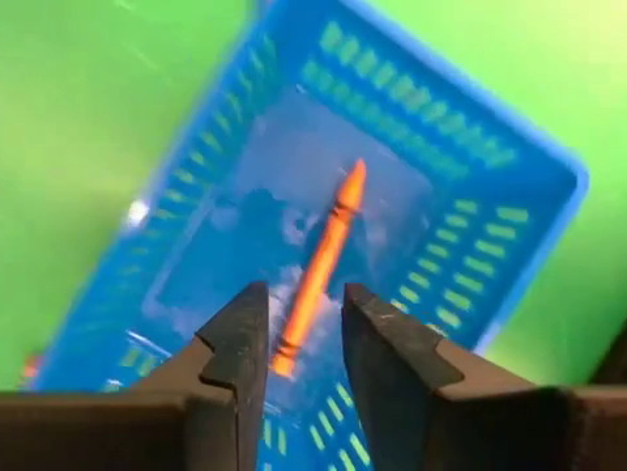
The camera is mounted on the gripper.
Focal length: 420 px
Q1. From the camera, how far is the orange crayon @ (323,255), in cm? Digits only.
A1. 17.6

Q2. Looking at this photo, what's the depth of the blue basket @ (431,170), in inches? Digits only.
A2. 7.2

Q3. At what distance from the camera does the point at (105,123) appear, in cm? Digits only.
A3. 16.2

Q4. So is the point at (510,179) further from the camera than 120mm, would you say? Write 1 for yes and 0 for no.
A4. 1

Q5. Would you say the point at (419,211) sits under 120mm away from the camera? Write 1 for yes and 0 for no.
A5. 0

